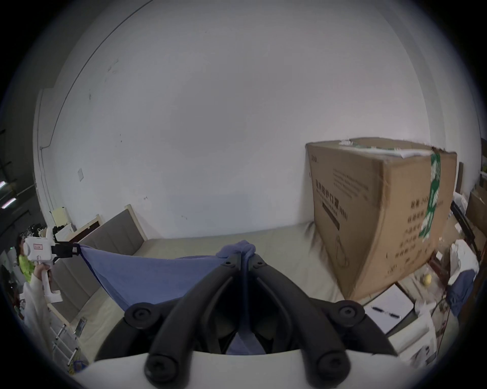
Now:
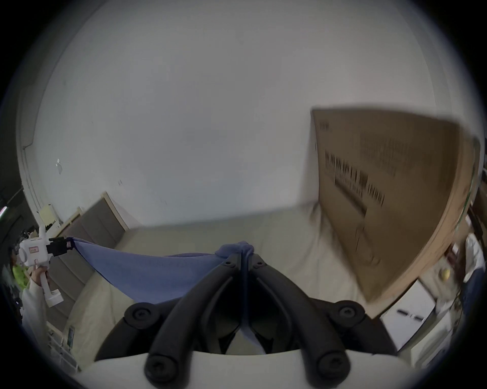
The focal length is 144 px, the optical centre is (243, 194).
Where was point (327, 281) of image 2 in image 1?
[312, 281]
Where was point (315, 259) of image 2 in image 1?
[305, 265]
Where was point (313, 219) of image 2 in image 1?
[307, 235]
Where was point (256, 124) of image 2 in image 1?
[261, 159]
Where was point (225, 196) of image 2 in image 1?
[236, 215]
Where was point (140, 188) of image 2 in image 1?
[163, 204]
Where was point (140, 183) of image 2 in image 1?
[164, 200]
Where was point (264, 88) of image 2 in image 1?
[268, 129]
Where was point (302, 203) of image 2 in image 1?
[300, 223]
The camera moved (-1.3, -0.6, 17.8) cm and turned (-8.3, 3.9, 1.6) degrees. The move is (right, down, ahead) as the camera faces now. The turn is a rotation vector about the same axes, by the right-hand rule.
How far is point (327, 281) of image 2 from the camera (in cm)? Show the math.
Same point in image 1: (312, 281)
Lens distortion: too large to triangulate
Depth by eye ≈ 35.6 cm
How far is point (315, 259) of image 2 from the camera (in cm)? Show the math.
Same point in image 1: (305, 265)
Lens distortion: too large to triangulate
Depth by eye ≈ 44.4 cm
